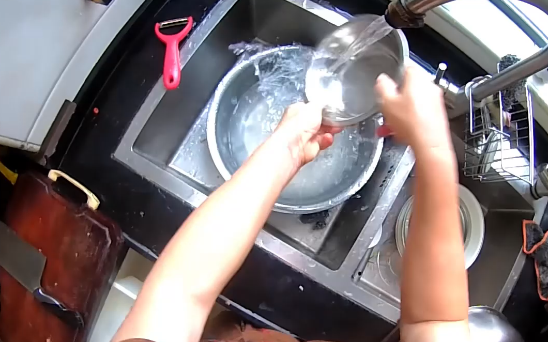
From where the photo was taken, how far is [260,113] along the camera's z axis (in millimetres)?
697

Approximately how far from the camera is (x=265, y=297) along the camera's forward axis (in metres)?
0.504

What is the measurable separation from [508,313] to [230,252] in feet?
1.896

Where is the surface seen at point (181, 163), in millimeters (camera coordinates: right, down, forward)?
(-205, -22, 691)

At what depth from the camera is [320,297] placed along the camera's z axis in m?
0.474

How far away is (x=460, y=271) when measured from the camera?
0.295m

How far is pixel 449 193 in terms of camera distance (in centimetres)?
29.4

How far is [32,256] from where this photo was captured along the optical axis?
1.399 feet

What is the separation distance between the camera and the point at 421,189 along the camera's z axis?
11.99 inches

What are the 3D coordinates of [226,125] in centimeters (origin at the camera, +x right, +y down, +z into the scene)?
(-10.2, -9.9, 67.9)

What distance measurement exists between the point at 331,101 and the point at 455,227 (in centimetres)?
25.2

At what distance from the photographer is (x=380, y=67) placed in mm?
466

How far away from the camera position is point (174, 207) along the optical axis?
0.483 metres

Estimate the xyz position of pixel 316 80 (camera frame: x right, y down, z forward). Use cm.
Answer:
(6.3, -14.2, 47.6)
